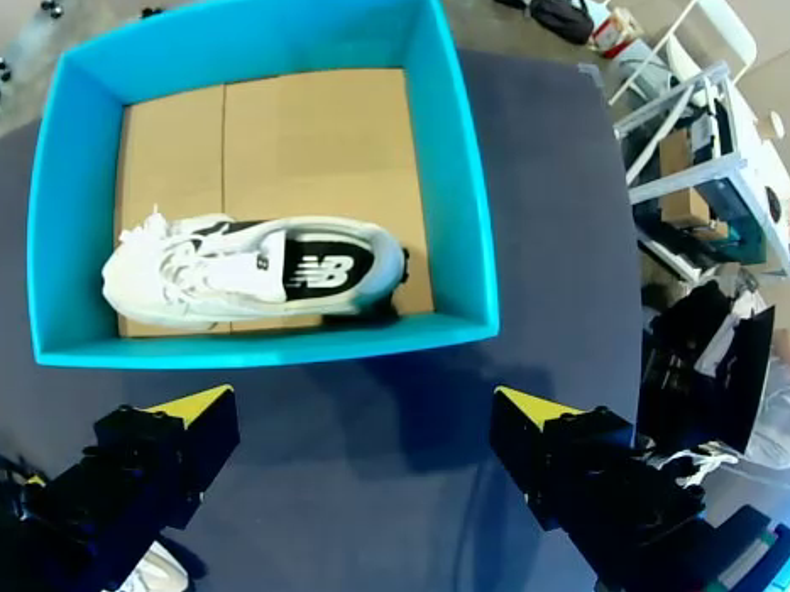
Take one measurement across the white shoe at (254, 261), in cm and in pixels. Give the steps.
Actual size ≈ 7.6 cm
Opposite edges: (253, 321), (256, 221)
Apparent size = √((256 - 253)² + (321 - 221)²) = 100 px
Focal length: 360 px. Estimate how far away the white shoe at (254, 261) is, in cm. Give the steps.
Distance from the camera = focal length × actual size / apparent size = 360 × 7.6 / 100 = 27.4 cm
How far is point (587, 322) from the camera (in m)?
0.381
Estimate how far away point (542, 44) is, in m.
1.298
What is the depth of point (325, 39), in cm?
31.1
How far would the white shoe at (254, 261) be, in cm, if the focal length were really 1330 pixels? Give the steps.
Distance from the camera = focal length × actual size / apparent size = 1330 × 7.6 / 100 = 101.1 cm
